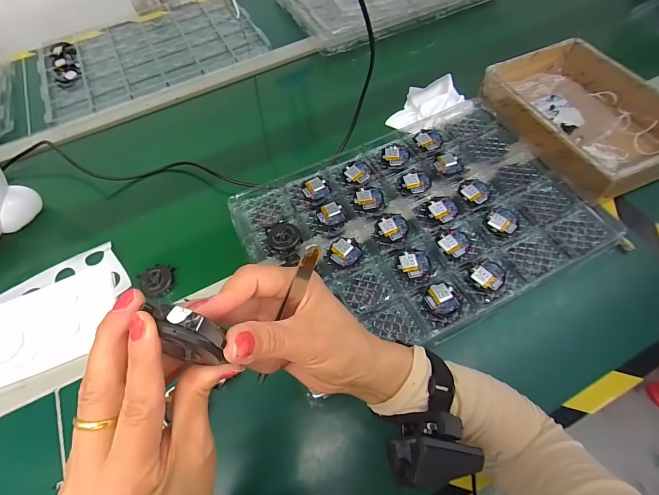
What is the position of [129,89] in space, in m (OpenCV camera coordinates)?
(-0.386, -0.305, 0.665)

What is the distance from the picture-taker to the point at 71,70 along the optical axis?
711 mm

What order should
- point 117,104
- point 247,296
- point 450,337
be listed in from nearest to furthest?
point 247,296 → point 450,337 → point 117,104

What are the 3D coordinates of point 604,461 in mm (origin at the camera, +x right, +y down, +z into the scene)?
(759, 591, 953)

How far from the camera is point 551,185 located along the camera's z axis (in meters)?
0.484

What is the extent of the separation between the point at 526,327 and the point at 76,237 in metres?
0.699

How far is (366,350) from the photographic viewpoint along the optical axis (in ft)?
0.696

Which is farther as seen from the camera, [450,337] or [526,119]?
[526,119]

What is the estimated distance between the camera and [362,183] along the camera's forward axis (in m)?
0.509

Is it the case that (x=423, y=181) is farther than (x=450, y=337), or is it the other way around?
(x=423, y=181)

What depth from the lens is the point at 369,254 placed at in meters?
0.457

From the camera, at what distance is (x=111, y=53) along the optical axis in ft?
2.428

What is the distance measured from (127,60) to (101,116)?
0.548ft

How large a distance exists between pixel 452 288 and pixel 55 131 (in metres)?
0.738

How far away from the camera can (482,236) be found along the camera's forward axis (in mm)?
459

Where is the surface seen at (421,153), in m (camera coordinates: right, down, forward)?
(0.142, -0.145, 0.532)

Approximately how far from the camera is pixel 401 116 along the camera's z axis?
59.9cm

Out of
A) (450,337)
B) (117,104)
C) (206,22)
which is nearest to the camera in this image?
(450,337)

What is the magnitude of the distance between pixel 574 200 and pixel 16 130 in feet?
3.104

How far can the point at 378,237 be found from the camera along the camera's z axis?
1.543 feet

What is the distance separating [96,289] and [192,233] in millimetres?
475

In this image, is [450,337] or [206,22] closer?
[450,337]

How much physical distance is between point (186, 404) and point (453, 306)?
322 mm
